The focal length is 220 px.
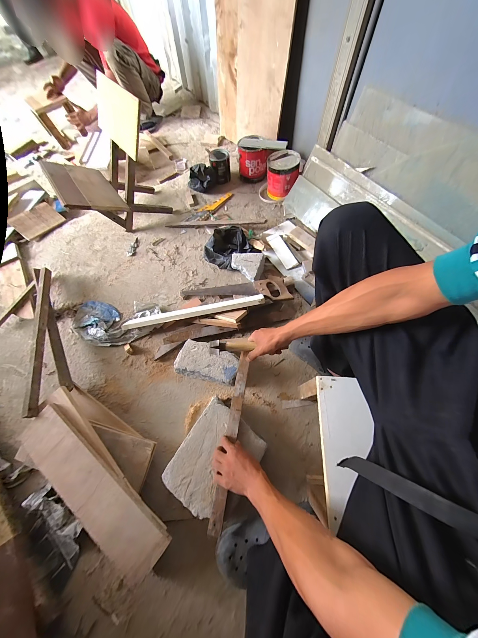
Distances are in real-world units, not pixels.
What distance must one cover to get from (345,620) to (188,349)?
603 mm

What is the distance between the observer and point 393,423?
0.333 metres

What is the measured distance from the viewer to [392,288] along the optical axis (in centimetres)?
31.9

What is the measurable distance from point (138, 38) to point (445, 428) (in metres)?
2.162

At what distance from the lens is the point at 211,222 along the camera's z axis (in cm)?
101.5

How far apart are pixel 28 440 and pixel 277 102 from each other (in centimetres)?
154.4

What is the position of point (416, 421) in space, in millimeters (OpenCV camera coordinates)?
(248, 143, 302)

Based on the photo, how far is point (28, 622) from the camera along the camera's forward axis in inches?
19.29

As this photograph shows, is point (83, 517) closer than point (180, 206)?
Yes

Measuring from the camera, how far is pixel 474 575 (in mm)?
225

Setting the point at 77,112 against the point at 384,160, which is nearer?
the point at 384,160

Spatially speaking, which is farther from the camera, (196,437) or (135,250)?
(135,250)

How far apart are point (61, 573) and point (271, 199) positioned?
150.9 centimetres

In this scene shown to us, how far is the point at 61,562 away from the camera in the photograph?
0.555m

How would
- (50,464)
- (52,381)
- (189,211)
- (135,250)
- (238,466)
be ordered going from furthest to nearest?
1. (189,211)
2. (135,250)
3. (52,381)
4. (50,464)
5. (238,466)

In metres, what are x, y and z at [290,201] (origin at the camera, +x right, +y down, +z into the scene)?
(0.246, -0.565, 1.038)

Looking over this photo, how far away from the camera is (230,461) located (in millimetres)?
498

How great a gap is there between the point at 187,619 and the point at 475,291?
2.807ft

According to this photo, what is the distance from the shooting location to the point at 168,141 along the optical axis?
4.851 ft

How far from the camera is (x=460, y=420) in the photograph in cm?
26.4

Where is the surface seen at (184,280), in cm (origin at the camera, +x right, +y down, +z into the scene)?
(-23.0, -16.5, 92.0)

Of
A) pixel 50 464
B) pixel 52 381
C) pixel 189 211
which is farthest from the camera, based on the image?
pixel 189 211

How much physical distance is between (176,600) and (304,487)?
1.305 ft
